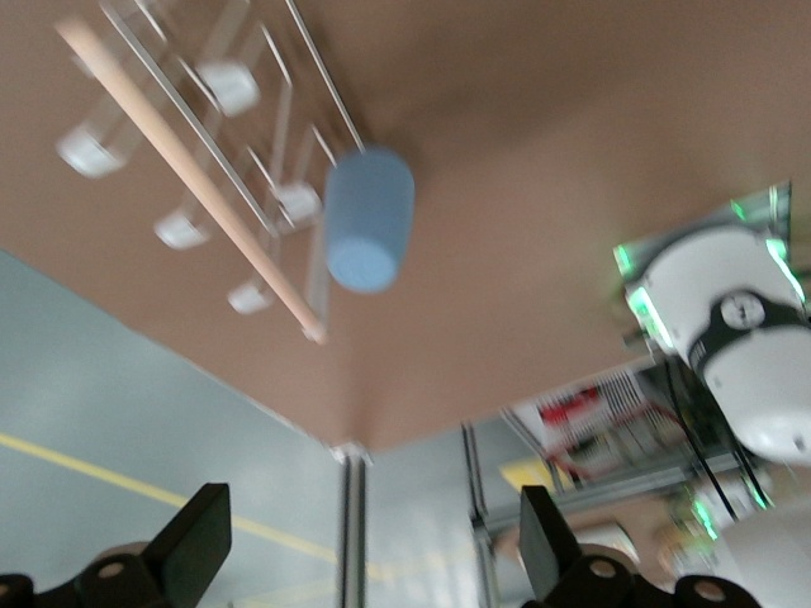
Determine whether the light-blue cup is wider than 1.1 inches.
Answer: yes
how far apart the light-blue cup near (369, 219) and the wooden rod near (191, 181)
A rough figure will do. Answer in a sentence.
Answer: They're about 7 inches apart.
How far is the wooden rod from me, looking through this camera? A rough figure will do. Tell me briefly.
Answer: Maybe 8 inches.
